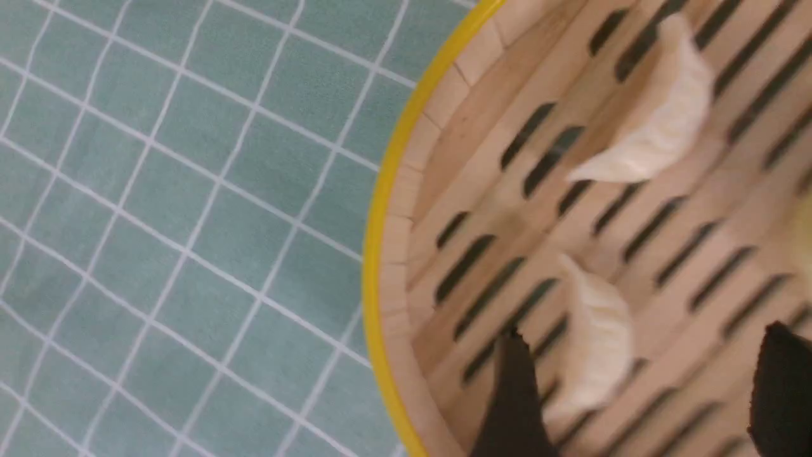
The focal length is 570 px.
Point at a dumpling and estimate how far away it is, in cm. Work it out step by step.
Pixel: (599, 357)
Edges: (585, 410), (600, 277)
Size in the image = sqrt((600 - 585)**2 + (410 - 277)**2) = 134 px
True size ~ 4.8 cm
Distance = focal length * true size / size in the image = 570 * 4.8 / 134 = 20.4 cm
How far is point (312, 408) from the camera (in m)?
0.276
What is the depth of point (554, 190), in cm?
21.8
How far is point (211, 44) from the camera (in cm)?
30.7
